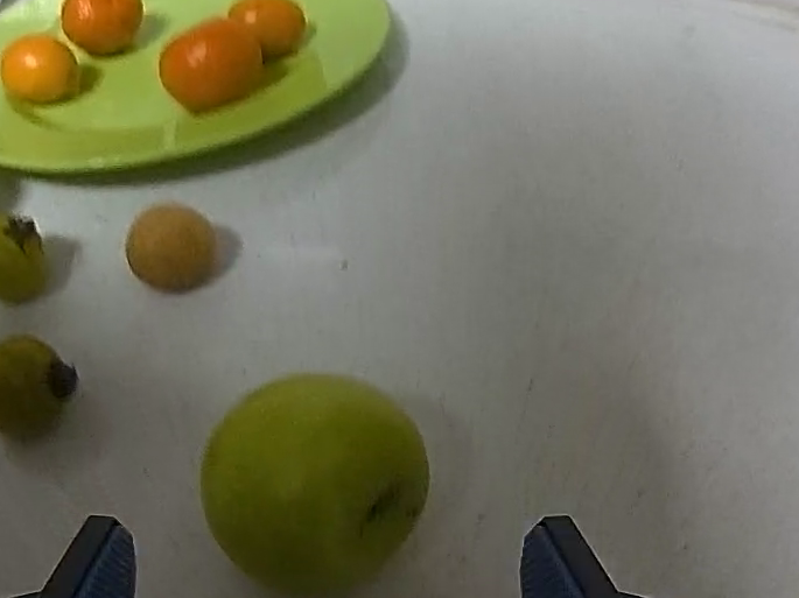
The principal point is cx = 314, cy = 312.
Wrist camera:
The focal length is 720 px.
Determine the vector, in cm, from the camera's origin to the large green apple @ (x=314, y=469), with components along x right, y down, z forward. [-0.2, 2.7, 13.8]
